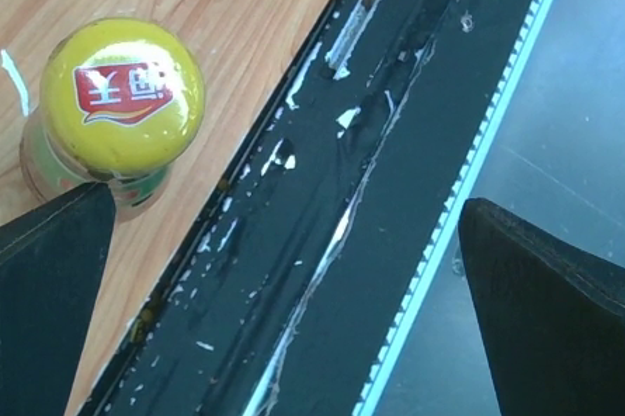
### Which way is the yellow-capped brown sauce bottle located at <120, 97> from the gripper, left or right?
[A] right
[B] left
B

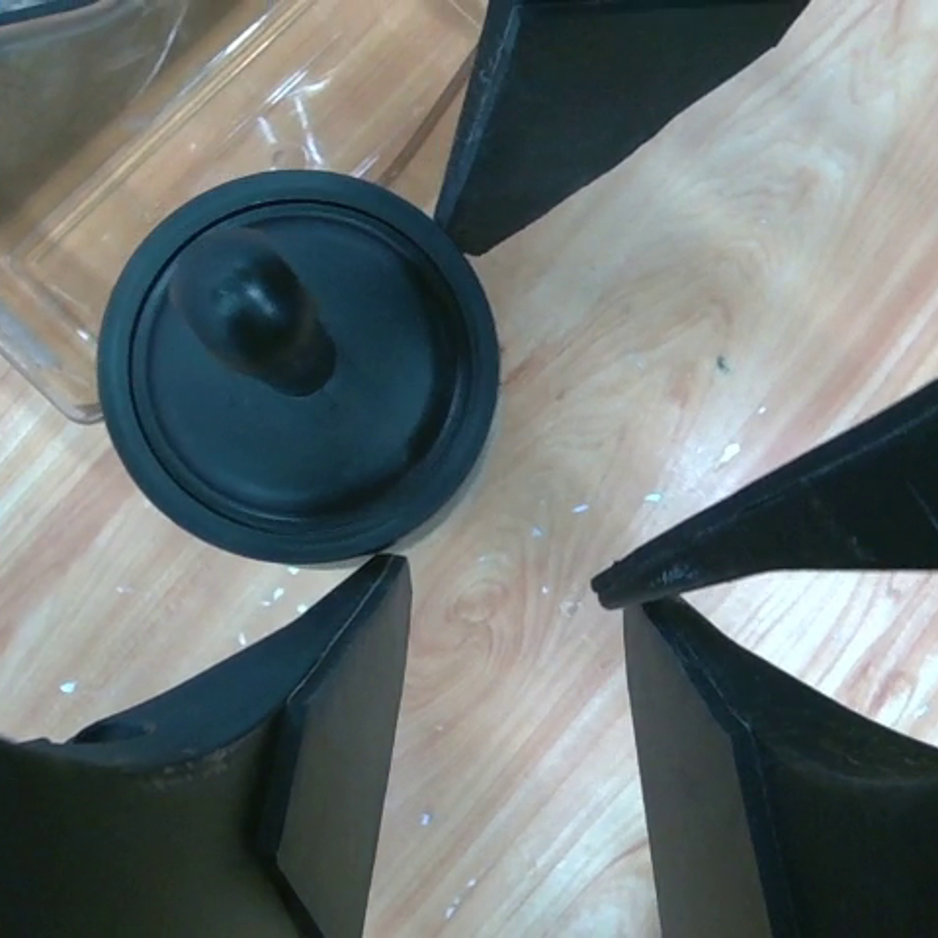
### Which way is the black-capped jar located at <301, 360> from the gripper, left or right?
[A] left
[B] right
A

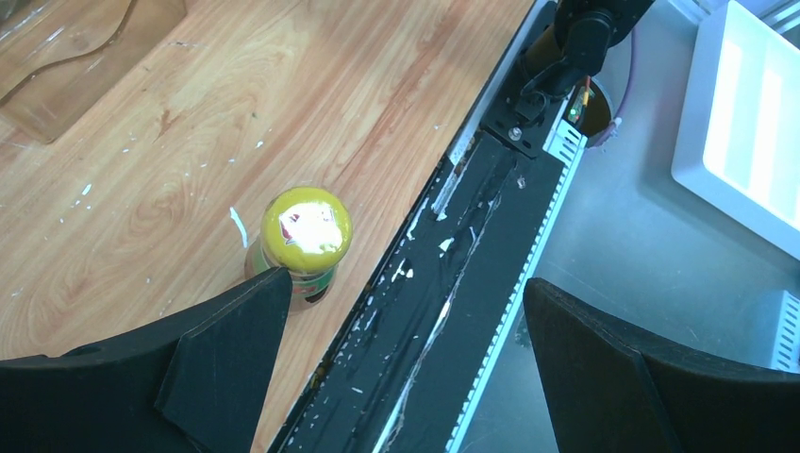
### Which way is the black base rail located at <453, 274> from the gripper, left or right?
[A] left
[B] right
B

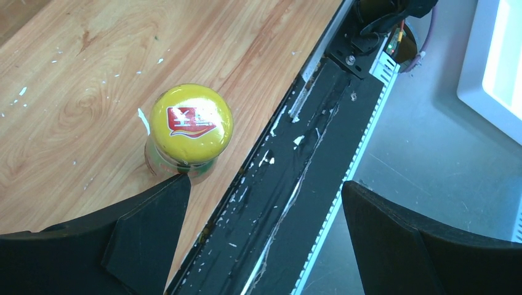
### Which way is the yellow-capped bottle located at <191, 121> from the gripper, left or right?
[A] left
[B] right
A

